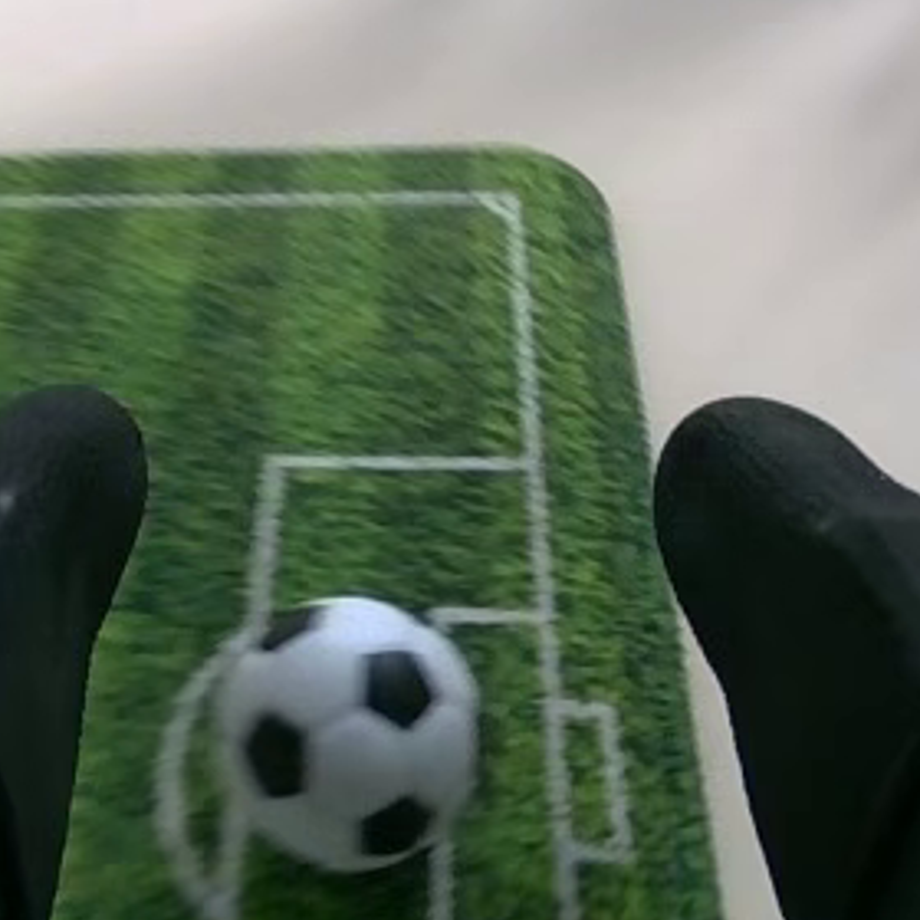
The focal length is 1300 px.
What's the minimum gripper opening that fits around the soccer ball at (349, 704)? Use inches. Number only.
1
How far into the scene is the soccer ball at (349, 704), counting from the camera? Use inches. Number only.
5
